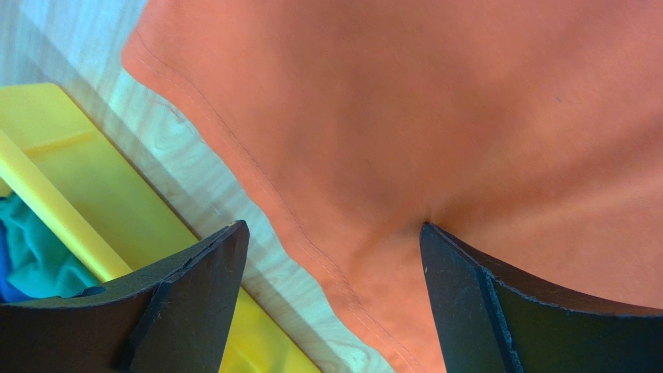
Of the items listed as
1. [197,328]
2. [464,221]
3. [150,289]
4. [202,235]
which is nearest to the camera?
[150,289]

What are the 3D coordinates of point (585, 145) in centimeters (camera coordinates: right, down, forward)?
(8.3, -1.5, 11.1)

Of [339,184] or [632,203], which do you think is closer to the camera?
[632,203]

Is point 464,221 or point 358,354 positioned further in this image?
point 358,354

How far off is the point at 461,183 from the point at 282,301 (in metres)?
0.14

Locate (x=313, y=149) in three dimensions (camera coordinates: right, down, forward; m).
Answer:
(-0.011, -0.019, 0.158)

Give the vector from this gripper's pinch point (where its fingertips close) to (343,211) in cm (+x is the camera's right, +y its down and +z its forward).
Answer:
(0.4, -0.8, 1.6)

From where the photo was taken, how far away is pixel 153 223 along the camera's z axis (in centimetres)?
21.1

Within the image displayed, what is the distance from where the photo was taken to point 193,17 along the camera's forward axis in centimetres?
15.6

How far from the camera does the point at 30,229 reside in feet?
0.57

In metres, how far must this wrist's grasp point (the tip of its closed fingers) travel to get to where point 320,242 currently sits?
0.04

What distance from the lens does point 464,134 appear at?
12.7 centimetres

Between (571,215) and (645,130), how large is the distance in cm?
3.5

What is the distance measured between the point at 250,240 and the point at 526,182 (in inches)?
6.07

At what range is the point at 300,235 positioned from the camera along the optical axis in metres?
0.19

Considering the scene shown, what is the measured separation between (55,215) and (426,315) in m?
0.20

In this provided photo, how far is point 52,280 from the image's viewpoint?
168 millimetres

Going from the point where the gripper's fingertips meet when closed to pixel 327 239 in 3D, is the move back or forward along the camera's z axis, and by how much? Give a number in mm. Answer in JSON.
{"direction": "forward", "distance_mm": 30}

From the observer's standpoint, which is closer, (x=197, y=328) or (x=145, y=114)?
(x=197, y=328)

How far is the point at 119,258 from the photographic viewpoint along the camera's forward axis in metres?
0.18

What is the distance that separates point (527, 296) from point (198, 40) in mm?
168

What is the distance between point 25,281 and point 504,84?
23.7cm

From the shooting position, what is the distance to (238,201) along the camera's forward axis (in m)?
0.20

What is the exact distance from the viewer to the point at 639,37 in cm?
9.5

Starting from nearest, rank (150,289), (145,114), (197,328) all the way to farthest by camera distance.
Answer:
1. (150,289)
2. (197,328)
3. (145,114)

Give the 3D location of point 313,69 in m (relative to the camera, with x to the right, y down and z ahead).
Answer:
(-0.009, -0.050, 0.141)

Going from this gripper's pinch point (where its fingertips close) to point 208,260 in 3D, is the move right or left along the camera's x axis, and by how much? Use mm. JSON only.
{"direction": "left", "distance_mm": 38}
